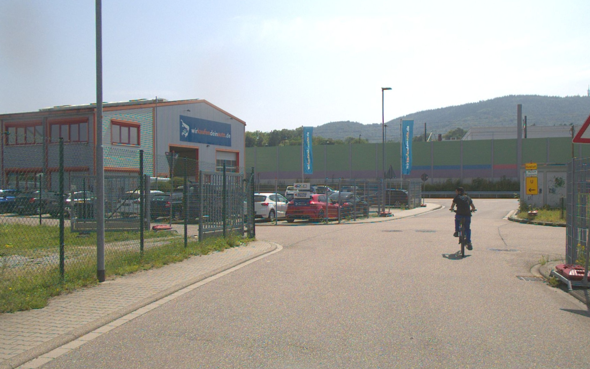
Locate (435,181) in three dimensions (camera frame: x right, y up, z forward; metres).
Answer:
(18.18, 0.43, 72.59)

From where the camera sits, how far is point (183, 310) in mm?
6993

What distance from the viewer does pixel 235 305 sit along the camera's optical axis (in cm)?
736

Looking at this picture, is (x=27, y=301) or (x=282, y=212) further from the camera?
(x=282, y=212)

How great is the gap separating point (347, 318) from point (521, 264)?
680 cm

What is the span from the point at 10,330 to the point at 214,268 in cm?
490

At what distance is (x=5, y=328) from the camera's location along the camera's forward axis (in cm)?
581

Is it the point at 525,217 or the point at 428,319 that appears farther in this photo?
the point at 525,217

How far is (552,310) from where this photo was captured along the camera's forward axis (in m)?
7.32

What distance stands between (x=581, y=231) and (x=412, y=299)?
4.41m

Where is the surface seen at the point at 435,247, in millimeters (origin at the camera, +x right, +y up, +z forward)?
(3782, -1614, 15042)

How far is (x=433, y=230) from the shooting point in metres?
20.7

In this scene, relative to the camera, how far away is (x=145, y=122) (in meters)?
43.5

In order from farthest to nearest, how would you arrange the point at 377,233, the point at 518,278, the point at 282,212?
the point at 282,212 > the point at 377,233 > the point at 518,278

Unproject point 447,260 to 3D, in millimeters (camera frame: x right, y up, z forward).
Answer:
(3401, -1606, 12414)

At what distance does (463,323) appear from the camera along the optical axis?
21.5 ft

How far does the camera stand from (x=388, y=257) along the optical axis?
1277 cm

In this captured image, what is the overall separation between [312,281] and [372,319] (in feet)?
9.05

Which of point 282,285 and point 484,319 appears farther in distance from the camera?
point 282,285

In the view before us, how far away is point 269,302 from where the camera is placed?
7.62 metres

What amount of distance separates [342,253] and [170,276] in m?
5.32

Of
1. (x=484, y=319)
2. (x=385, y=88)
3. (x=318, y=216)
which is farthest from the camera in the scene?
(x=385, y=88)

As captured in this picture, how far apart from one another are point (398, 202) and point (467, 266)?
109ft
